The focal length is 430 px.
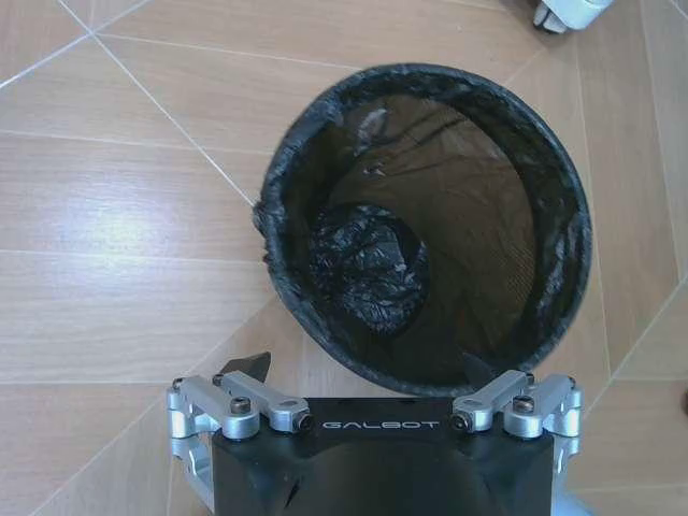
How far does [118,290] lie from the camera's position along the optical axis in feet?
1.592

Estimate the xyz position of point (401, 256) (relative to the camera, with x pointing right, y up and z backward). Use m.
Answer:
(0.072, 0.010, -0.551)

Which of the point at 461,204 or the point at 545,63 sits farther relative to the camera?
the point at 545,63

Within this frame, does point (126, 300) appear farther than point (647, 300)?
No

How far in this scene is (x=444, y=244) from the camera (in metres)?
0.491

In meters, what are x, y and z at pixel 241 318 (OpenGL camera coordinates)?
(-0.124, -0.065, -0.506)

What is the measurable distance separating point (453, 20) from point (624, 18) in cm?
32.0

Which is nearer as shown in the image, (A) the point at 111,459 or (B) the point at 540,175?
(B) the point at 540,175

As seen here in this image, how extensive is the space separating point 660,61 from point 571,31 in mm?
169

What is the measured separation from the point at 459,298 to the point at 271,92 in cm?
36.2

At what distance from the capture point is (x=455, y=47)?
640mm

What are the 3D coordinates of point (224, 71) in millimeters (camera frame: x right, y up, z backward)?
(-160, 254, -558)

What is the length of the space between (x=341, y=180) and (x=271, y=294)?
0.564 ft

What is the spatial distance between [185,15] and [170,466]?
0.562m

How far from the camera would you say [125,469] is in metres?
0.455

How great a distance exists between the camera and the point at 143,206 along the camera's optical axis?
19.96 inches

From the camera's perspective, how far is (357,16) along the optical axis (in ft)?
2.019

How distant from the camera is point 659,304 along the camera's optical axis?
2.056 ft

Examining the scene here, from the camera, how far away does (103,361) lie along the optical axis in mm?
469

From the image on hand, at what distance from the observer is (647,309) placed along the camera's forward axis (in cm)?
62.1

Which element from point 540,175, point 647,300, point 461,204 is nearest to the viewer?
point 540,175

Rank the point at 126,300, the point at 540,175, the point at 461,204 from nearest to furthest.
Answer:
the point at 540,175 < the point at 461,204 < the point at 126,300

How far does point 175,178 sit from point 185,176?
12mm
